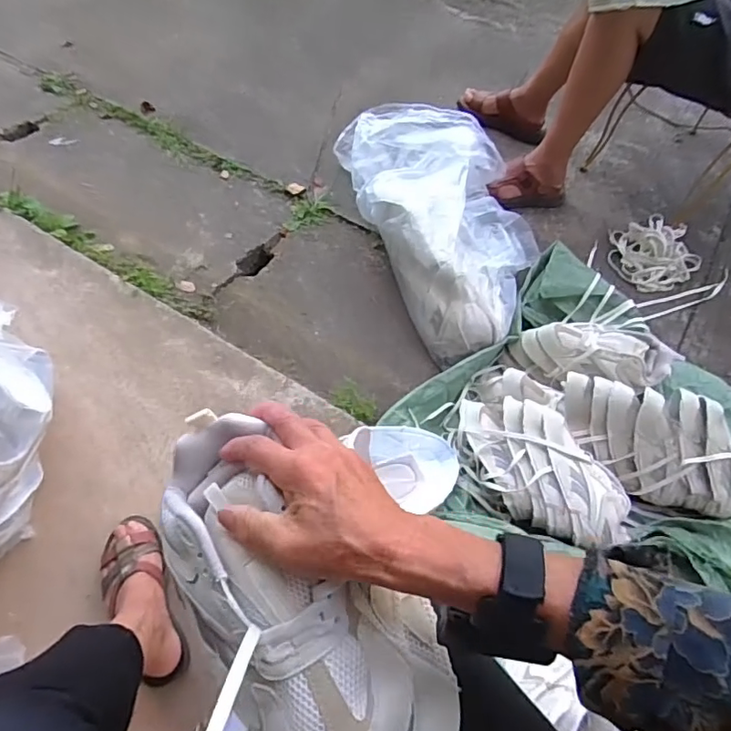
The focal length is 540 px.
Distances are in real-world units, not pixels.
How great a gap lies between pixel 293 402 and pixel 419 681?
23.90 inches

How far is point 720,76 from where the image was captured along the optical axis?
37.22 inches

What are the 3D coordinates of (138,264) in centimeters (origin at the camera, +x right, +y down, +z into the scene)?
(-46.2, -20.6, 109.6)

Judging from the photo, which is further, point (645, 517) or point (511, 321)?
point (511, 321)

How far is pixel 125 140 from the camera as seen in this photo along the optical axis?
1.368 meters

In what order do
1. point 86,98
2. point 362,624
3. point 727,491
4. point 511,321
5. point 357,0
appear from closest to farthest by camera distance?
point 362,624, point 727,491, point 511,321, point 86,98, point 357,0

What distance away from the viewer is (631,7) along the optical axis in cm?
93.0

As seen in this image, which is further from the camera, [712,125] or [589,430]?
[712,125]

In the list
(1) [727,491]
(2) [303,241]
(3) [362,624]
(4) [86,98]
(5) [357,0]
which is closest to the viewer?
(3) [362,624]

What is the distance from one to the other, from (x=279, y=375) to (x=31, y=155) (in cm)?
93.5

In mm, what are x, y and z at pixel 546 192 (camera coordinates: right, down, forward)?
(398, -380, 1182)

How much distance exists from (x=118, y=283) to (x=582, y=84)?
0.981 metres

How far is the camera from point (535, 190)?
1.189 metres

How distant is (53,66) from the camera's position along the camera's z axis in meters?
1.554

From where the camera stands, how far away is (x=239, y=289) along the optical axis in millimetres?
1104

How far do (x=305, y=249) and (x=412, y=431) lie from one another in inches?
21.37

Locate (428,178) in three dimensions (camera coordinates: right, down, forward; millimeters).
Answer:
(128, -378, 1084)

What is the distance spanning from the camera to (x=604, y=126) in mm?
1226

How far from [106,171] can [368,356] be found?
83.2 centimetres

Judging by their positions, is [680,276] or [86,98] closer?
[680,276]

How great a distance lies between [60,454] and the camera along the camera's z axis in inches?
33.51

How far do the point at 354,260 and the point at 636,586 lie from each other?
964 millimetres

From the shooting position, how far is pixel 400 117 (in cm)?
117.7
